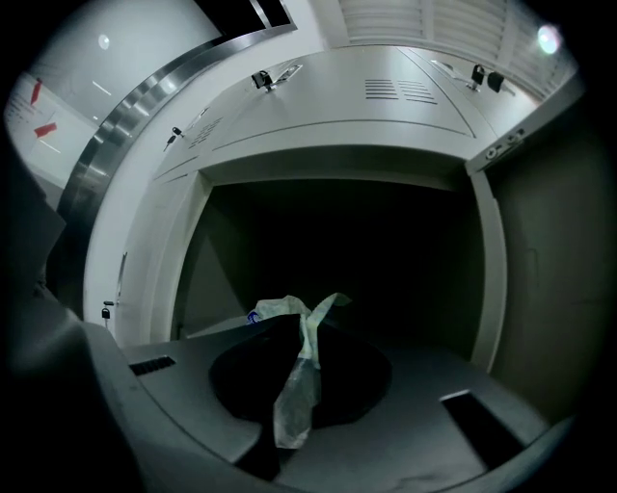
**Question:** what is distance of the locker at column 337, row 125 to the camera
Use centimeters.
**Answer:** 8.9cm.

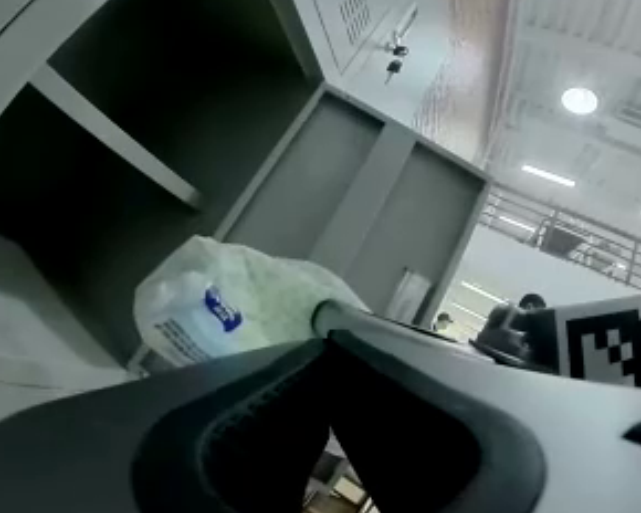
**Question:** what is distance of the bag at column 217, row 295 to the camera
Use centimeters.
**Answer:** 16.6cm.

